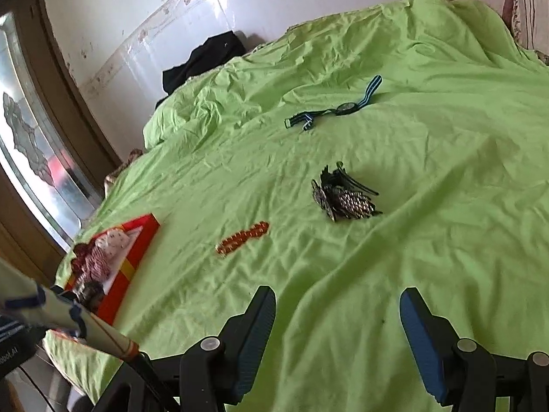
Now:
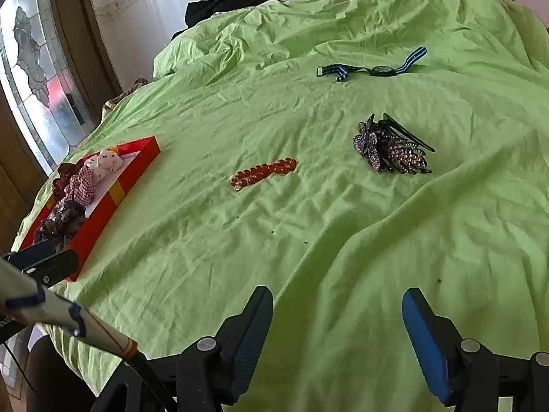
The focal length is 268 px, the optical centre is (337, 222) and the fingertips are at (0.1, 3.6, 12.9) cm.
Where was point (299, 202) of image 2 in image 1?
[271, 262]
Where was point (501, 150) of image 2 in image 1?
[451, 172]
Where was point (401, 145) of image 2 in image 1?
[350, 193]
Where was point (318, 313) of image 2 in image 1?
[282, 360]
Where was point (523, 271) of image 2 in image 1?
[464, 300]
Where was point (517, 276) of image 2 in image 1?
[458, 306]
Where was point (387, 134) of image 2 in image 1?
[335, 186]
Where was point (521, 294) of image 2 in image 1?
[462, 323]
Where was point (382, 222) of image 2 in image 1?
[331, 274]
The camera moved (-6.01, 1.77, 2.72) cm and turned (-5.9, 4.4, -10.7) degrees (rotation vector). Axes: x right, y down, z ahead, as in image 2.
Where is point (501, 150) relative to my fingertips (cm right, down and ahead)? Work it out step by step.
Match in image 1: (451, 172)
Lens distortion: too large to triangulate
Depth by eye ≈ 22.7 cm
Right of the camera ≈ 16.7 cm
Down from the camera ≈ -7.3 cm
From the fingertips = (right, down, depth) − fingertips = (16.7, -7.3, 22.7) − (0.1, 3.6, 12.9) = (16.6, -10.9, 9.8) cm
Would the fingertips close on that exact spot? no
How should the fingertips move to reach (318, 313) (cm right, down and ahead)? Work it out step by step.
Match in image 1: (282, 360)
Lens distortion: too large to triangulate
Depth by eye ≈ 15.7 cm
Right of the camera ≈ -1.1 cm
Down from the camera ≈ 5.6 cm
From the fingertips = (right, down, depth) − fingertips = (-1.1, 5.6, 15.7) − (0.1, 3.6, 12.9) = (-1.2, 2.0, 2.8) cm
Would the fingertips close on that exact spot? no
